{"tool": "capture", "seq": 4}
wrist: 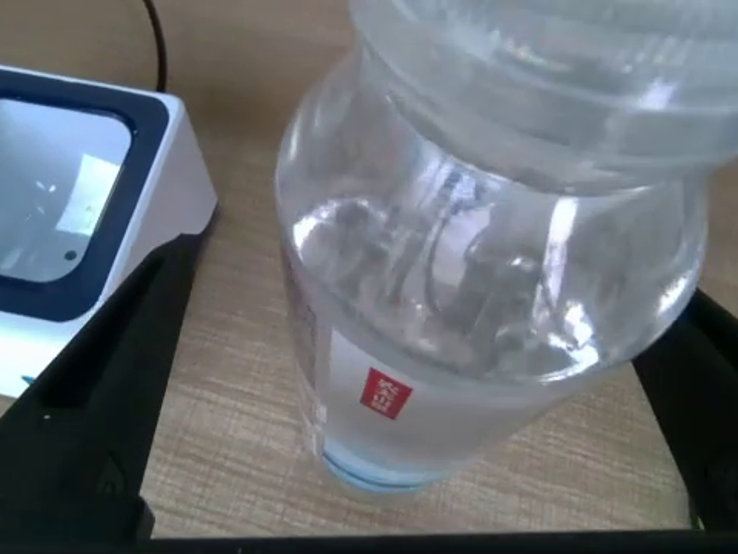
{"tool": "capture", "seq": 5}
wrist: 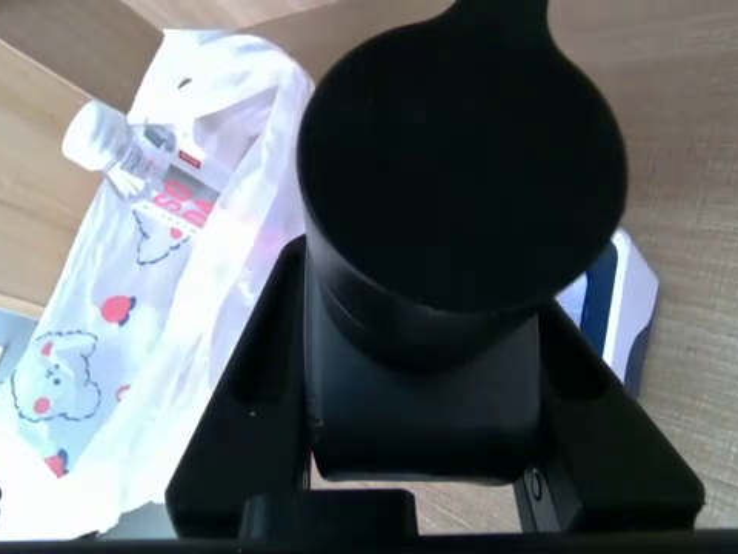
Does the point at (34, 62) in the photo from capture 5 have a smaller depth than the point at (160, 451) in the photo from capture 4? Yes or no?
No.
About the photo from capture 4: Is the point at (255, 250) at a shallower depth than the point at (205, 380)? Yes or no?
No.
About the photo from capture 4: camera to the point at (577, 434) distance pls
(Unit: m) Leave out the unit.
0.197
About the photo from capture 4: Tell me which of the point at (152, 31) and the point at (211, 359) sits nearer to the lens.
point at (211, 359)
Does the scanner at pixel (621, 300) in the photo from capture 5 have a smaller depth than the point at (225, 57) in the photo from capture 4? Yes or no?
Yes.
